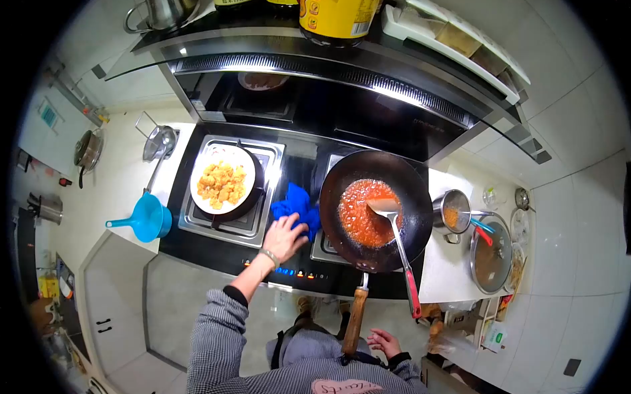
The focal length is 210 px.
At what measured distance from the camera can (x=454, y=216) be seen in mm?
572

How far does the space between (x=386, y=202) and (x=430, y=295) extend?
0.378 metres

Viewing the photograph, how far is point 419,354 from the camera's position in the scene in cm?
117.2

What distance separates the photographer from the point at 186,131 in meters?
0.644

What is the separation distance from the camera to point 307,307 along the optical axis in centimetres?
123.2

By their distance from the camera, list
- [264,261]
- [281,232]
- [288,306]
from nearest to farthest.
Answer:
[264,261], [281,232], [288,306]

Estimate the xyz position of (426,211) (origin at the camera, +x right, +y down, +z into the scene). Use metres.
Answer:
(0.312, 0.039, 0.518)

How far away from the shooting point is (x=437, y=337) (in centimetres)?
82.4

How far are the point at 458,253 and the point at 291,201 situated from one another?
0.638 m

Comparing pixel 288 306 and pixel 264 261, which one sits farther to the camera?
pixel 288 306

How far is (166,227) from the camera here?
52.4 cm

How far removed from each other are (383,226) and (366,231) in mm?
55

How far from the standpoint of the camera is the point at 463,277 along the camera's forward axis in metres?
0.594

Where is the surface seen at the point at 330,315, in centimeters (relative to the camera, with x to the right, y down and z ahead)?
(9.4, 77.4, 118.5)

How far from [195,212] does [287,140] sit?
38.9 cm

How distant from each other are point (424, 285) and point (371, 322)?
3.002 ft

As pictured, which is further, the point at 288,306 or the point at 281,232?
the point at 288,306

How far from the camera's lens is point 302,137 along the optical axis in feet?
2.245

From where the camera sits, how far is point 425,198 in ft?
1.718

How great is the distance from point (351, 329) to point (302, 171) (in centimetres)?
46.6

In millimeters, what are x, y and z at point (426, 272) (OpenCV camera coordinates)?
(377, 255, 591)

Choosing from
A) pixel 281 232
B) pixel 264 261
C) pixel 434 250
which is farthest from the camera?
pixel 434 250
